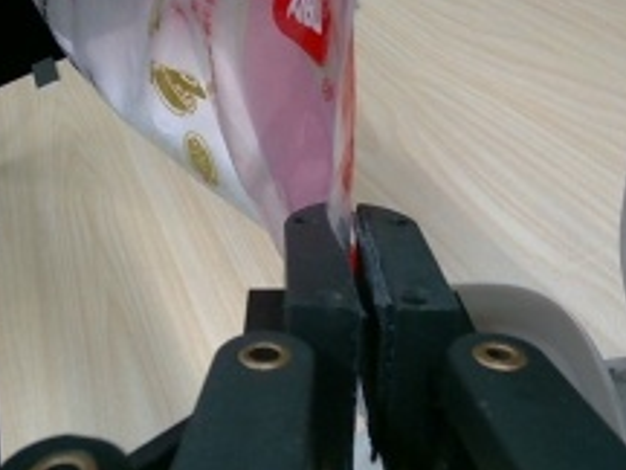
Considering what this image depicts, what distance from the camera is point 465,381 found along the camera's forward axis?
0.222 feet

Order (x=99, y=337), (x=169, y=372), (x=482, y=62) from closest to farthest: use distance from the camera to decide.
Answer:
(x=169, y=372)
(x=99, y=337)
(x=482, y=62)

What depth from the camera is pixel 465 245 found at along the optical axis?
1.009 ft

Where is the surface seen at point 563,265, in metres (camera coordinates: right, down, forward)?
(0.112, 0.013, 0.287)

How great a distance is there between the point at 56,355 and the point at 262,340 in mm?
279

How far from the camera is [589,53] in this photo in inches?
15.19

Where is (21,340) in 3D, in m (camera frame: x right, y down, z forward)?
(-0.154, 0.056, 0.329)

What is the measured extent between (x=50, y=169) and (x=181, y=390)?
225mm

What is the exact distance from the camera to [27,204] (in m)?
0.41

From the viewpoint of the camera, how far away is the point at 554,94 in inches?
14.45

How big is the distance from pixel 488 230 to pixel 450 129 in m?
0.08

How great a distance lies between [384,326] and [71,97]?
0.48 meters

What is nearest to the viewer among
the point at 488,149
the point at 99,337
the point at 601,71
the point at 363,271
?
the point at 363,271

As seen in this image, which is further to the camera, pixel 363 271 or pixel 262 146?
pixel 262 146

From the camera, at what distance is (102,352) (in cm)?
31.2

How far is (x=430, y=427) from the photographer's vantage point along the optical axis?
0.262 ft

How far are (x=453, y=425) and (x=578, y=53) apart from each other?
1.232 ft

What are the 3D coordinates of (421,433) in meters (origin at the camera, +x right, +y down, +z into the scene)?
(0.014, 0.025, 0.081)

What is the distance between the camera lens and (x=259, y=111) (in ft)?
0.42

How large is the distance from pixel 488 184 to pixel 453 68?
112 millimetres

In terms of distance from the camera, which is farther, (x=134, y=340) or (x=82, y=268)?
(x=82, y=268)

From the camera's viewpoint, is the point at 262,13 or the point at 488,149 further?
the point at 488,149

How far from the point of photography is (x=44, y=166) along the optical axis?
43.8 centimetres
